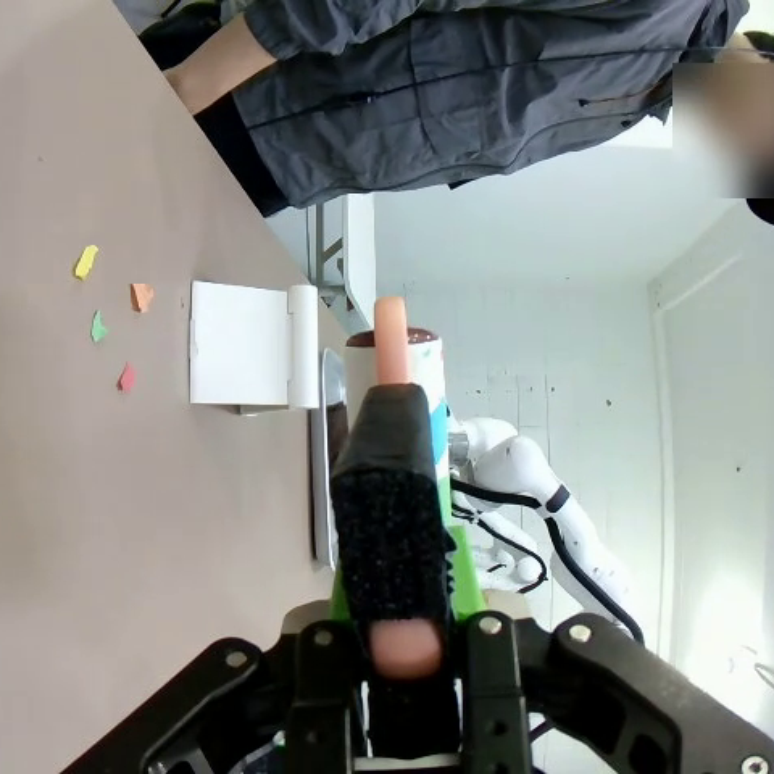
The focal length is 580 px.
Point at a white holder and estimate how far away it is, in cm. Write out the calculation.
Location: (253, 334)
Endpoints: (191, 346), (318, 346)
Apparent size = 318 − 191 = 127 px
Real size ≈ 10.9 cm
Distance from the camera = focal length × real size ÷ apparent size = 580 × 10.9 ÷ 127 = 49.8 cm
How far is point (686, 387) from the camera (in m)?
3.432
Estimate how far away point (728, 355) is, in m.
2.843
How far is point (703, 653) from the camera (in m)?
2.989
